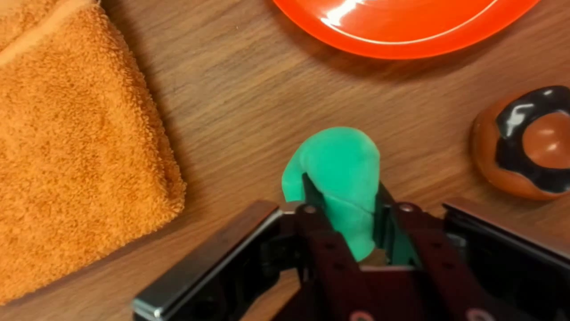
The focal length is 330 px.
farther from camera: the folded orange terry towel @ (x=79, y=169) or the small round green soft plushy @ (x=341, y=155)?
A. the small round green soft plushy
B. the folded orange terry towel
B.
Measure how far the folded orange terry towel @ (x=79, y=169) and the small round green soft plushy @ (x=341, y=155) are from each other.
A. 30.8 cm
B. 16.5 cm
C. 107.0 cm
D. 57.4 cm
B.
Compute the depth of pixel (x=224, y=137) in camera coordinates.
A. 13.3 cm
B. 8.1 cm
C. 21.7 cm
C.
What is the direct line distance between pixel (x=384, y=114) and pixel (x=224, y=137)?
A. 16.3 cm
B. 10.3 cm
B.
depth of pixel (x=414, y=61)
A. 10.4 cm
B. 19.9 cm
B.
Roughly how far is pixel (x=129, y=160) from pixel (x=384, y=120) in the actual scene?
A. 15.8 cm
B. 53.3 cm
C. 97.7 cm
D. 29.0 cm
A.
